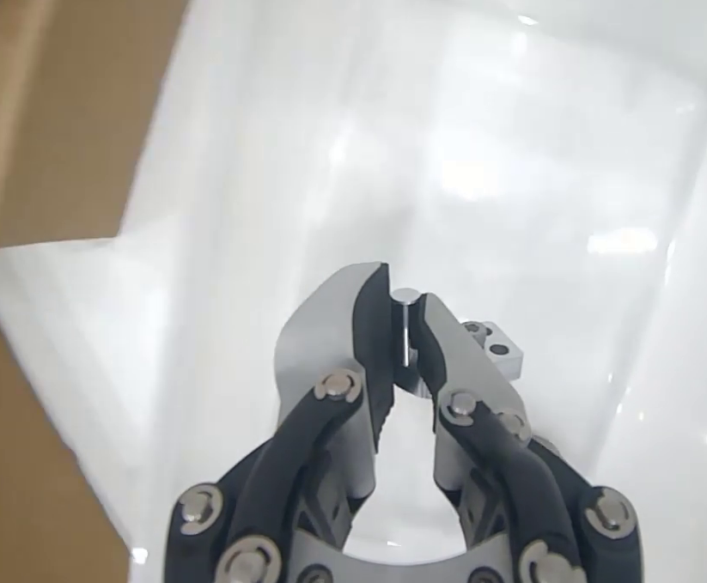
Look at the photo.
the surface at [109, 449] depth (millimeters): 210
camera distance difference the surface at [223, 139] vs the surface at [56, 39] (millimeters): 52
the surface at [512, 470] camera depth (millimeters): 72
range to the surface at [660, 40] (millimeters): 166
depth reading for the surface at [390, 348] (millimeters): 126
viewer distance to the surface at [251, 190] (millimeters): 187
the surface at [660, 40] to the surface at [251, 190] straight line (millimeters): 191
